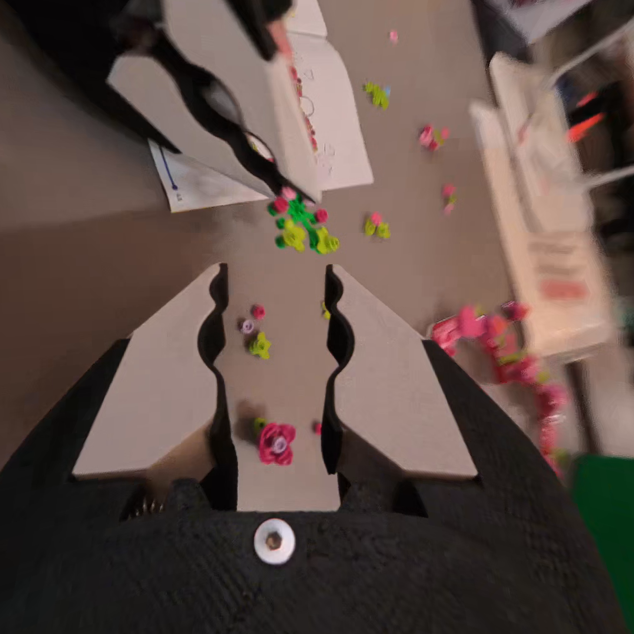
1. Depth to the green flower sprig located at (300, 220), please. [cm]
It's roughly 16.6 cm from the lens.
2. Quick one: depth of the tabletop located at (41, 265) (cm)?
I'd estimate 14.5 cm.
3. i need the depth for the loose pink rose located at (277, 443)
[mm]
Maybe 183 mm.
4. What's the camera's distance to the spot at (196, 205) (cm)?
It's roughly 19.2 cm from the lens.
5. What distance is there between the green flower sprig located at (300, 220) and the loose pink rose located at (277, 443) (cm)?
They're about 11.4 cm apart.
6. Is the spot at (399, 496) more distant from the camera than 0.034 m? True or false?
true
